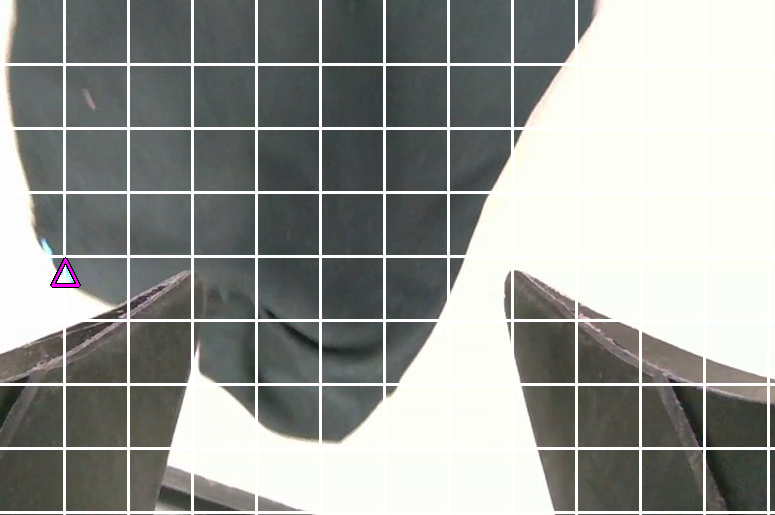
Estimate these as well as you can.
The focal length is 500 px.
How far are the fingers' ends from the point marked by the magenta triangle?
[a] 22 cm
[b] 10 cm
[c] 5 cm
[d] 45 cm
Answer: a
